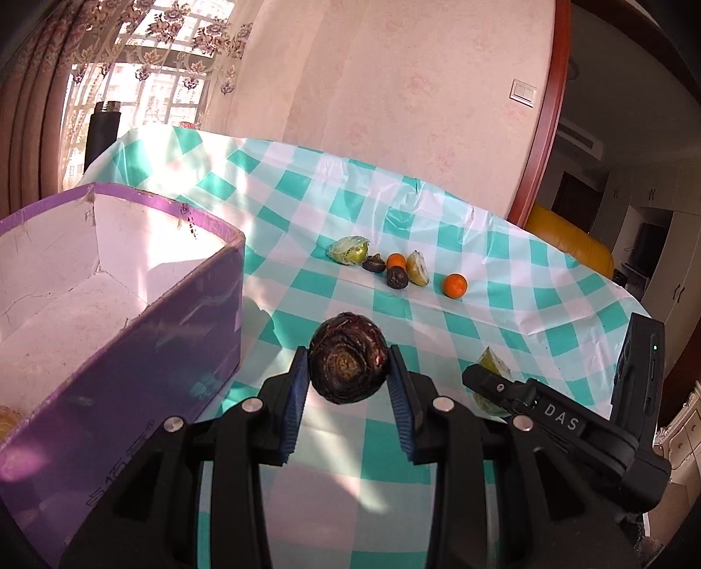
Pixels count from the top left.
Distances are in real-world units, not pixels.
> Pixel (335, 462) is how far from pixel (202, 434)? Reply in plain English.
About 5.2 inches apart.
> Of pixel (441, 205) and pixel (373, 109), which one is farther from the camera? Reply in plain English.
Farther: pixel (373, 109)
> Locate the lone orange with one point. Don't guess: give not visible if it isn't shown.
(454, 286)
